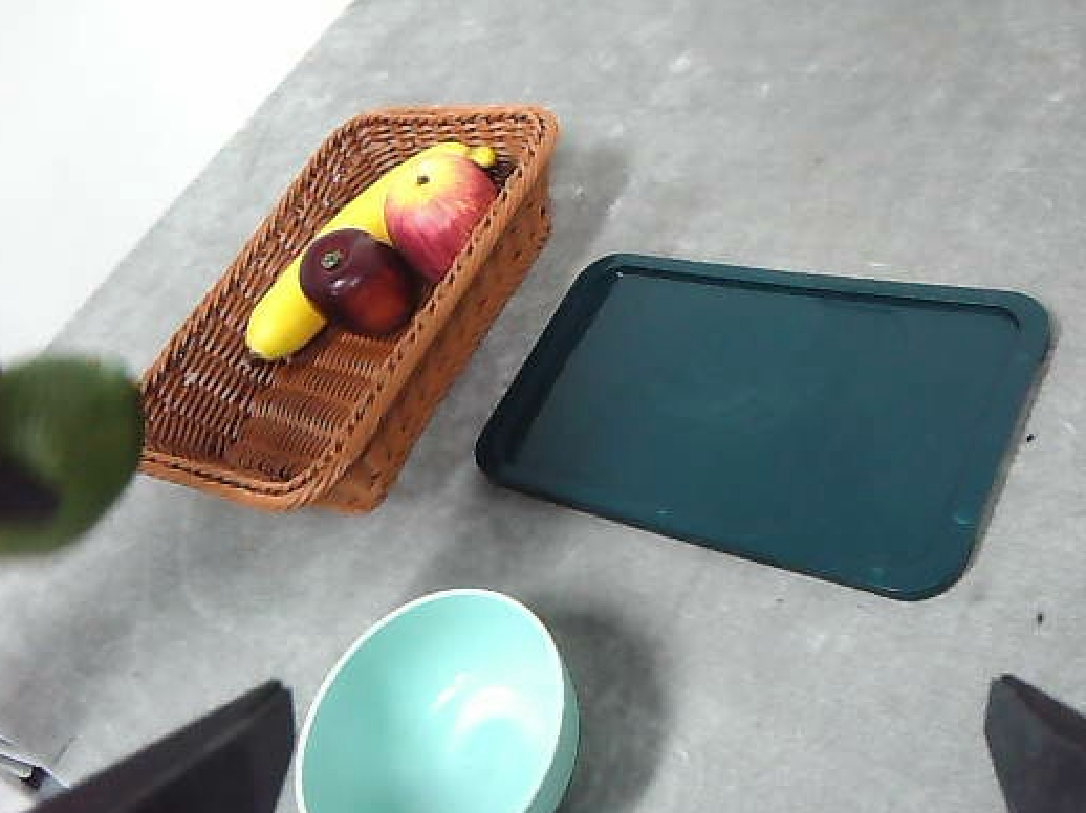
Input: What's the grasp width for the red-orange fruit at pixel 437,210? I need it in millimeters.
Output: Probably around 68 mm.
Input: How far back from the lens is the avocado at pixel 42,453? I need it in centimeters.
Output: Approximately 28.4 cm.
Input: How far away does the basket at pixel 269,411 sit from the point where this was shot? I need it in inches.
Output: Around 23.5 in.
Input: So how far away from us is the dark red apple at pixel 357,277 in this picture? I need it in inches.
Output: Close to 21.6 in.
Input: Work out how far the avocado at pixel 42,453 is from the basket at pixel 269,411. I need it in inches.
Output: 12.6 in
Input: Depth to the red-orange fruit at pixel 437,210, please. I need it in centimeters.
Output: It's roughly 54.6 cm from the lens.
